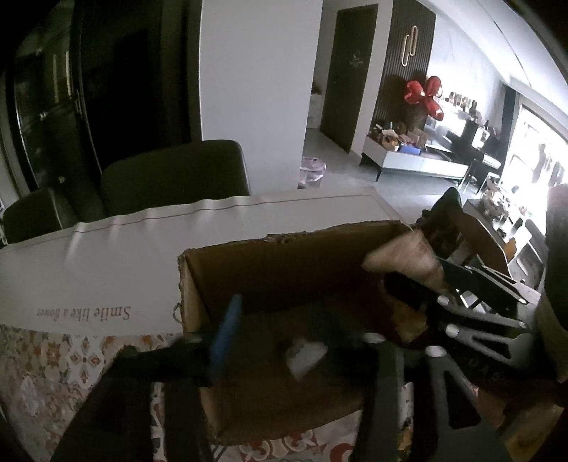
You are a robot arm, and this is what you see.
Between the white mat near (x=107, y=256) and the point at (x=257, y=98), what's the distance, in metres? About 1.015 metres, straight-line.
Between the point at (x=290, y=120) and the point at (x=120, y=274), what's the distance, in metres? About 1.138 metres, straight-line.
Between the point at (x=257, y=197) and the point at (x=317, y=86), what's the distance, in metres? About 3.337 metres, straight-line.
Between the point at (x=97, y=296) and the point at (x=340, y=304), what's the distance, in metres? About 0.400 metres, straight-line.
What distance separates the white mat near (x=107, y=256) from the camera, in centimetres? It's about 32.8 centimetres away.
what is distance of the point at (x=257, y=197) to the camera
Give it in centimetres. Roughly 48.4 centimetres.
